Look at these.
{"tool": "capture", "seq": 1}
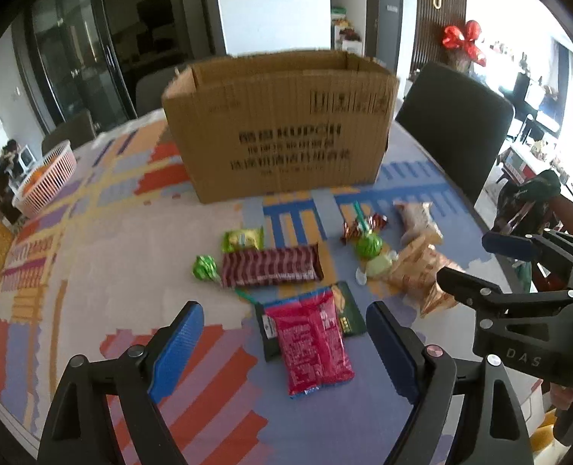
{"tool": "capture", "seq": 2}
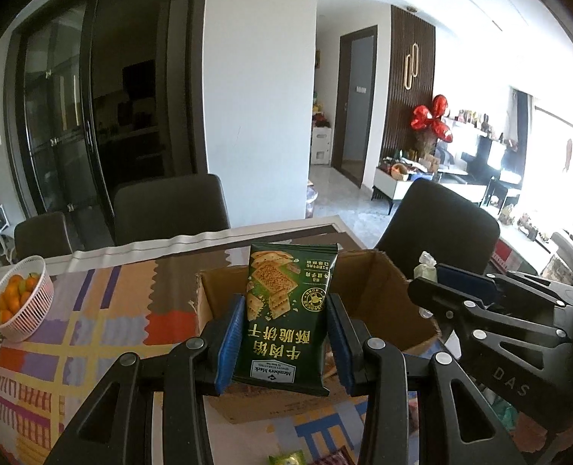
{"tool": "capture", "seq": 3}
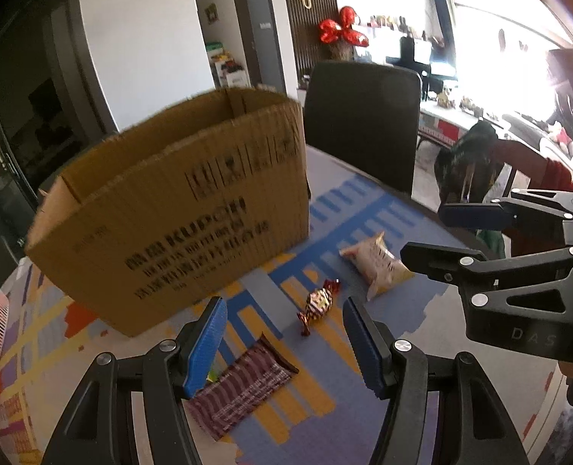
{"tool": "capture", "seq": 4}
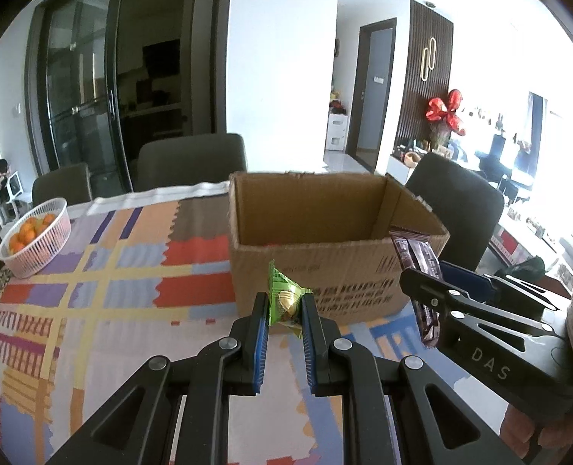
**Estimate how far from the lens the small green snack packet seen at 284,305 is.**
approx. 9.8cm

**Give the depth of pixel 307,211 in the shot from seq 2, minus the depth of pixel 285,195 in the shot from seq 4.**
168.6cm

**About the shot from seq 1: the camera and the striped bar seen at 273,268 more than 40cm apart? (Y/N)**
N

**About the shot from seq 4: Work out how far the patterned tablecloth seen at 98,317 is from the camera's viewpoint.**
approx. 24.9cm

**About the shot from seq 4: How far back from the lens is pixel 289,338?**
approx. 26.9cm

